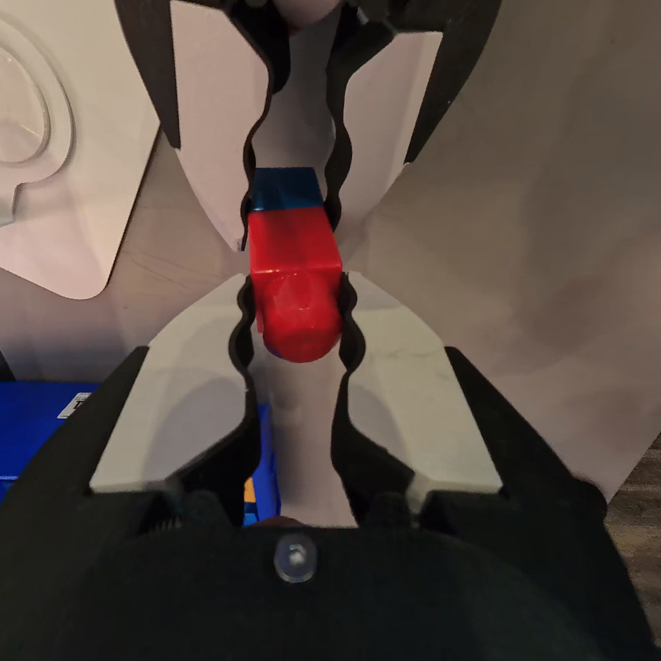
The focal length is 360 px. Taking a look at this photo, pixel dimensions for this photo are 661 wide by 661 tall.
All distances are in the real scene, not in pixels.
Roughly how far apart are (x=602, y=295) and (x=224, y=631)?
0.307 meters

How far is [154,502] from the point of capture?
0.060 metres

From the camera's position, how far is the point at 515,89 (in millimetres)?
194

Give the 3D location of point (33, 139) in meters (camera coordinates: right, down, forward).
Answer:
(-0.174, -0.112, 0.186)

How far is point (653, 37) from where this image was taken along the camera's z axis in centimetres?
18.3

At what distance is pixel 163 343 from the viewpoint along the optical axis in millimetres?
90

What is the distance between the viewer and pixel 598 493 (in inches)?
15.25

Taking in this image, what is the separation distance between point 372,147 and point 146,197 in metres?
0.168

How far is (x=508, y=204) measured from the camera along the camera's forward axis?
0.751ft

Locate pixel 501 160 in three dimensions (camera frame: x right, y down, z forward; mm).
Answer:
(98, -101, 214)

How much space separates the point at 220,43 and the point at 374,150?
5.7cm

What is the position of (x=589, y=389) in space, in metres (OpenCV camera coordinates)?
(0.209, 0.046, 0.318)

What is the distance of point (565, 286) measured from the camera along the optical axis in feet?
0.863

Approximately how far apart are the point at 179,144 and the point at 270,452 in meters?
0.261

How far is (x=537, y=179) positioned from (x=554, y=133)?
0.082ft

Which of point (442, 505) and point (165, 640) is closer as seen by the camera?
point (165, 640)

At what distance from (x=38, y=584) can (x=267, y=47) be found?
0.416 ft

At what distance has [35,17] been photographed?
6.34 inches

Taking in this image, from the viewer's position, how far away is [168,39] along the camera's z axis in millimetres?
86
